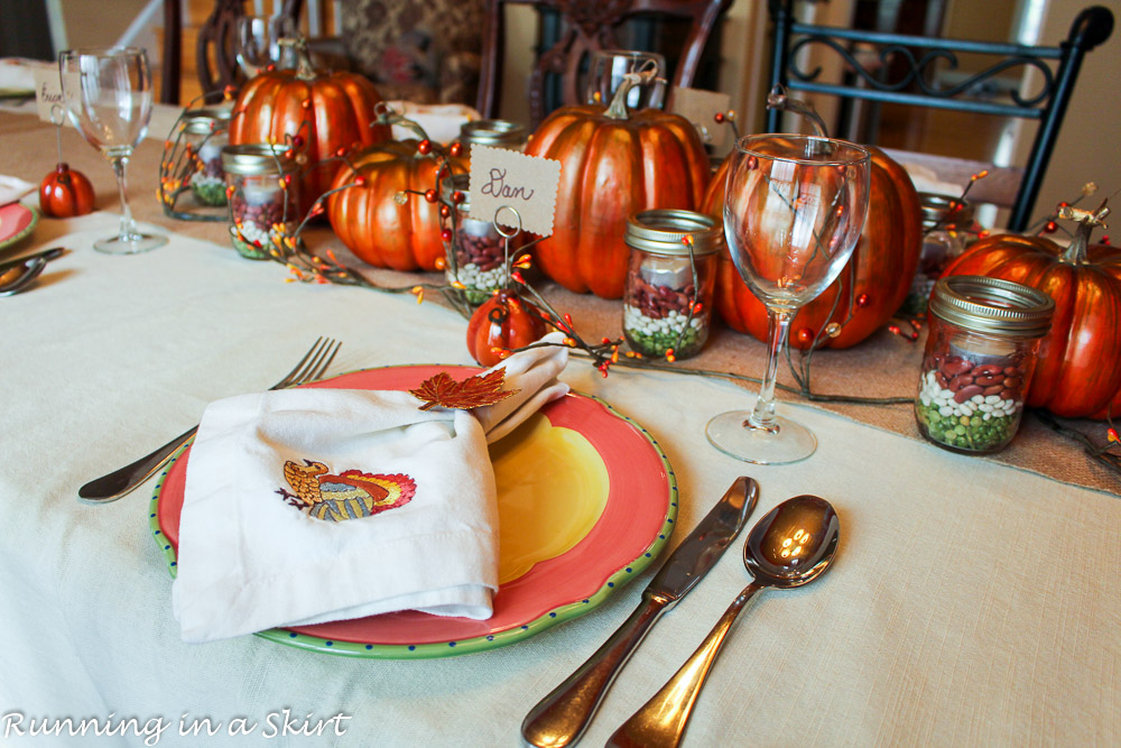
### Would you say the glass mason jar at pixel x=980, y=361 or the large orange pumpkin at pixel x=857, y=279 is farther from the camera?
The large orange pumpkin.

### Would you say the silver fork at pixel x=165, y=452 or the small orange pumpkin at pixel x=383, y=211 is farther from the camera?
The small orange pumpkin.

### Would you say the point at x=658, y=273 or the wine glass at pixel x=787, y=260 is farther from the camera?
The point at x=658, y=273.

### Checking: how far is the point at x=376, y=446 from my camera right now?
About 54.2 cm.

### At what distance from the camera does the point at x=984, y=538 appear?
About 55.8 cm.

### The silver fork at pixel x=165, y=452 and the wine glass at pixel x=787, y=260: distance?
About 37.3 cm.

